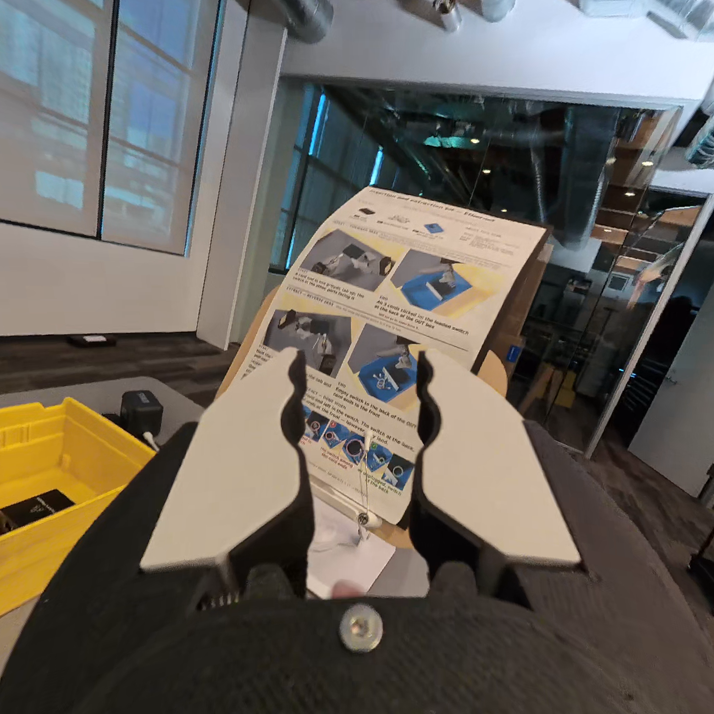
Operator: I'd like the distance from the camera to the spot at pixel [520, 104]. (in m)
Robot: 3.055 meters
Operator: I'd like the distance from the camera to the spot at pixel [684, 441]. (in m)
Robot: 3.427 meters
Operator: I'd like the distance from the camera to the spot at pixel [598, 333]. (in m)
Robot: 3.681 meters
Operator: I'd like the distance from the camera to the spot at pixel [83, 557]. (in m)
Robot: 0.063 meters
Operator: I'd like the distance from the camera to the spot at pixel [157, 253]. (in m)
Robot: 3.144 meters
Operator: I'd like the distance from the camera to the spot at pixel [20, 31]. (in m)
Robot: 2.155 meters
